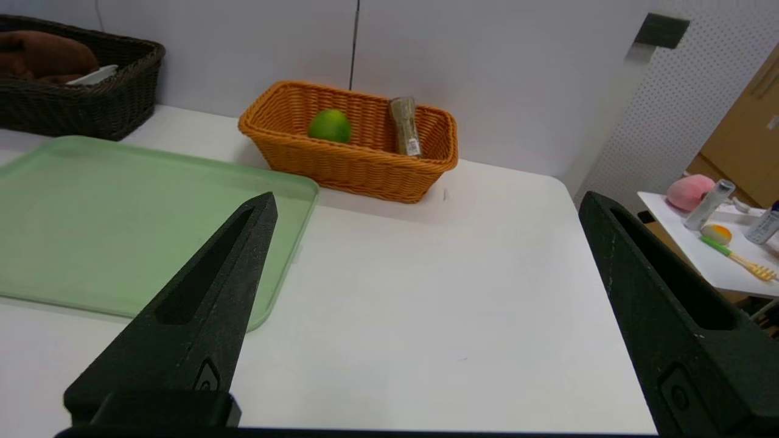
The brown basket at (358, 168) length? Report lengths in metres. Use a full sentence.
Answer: The longest side of the brown basket at (358, 168) is approximately 0.287 m.
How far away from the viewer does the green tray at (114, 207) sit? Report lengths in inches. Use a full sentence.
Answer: From where the picture was taken, the green tray at (114, 207) is about 18.7 in away.
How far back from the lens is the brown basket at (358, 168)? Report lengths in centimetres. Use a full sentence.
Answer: Measured from the camera, the brown basket at (358, 168) is 53.3 cm away.
